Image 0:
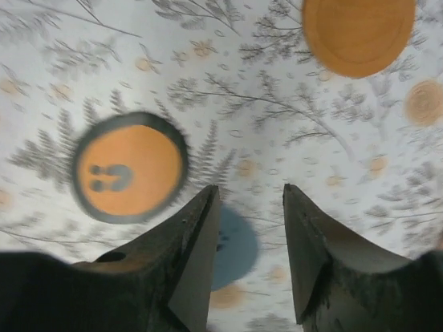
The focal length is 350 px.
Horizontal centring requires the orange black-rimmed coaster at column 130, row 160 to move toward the right.
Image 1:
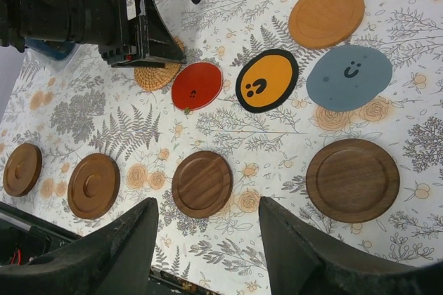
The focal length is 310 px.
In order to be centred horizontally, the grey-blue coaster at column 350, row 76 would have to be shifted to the left.
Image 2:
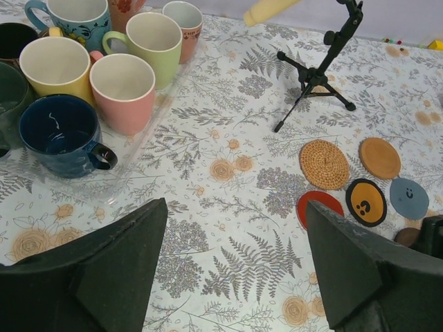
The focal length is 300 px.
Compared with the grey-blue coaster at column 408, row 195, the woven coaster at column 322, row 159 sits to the left in the photo.
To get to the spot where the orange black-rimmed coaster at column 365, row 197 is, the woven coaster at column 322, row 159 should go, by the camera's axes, 75 millimetres to the right, 69 millimetres down and 10 millimetres back.
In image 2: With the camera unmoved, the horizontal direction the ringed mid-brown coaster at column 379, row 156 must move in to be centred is left.
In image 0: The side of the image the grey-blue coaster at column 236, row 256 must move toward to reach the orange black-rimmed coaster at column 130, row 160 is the left.
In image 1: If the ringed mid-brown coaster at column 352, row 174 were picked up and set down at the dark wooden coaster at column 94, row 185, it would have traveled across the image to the left.
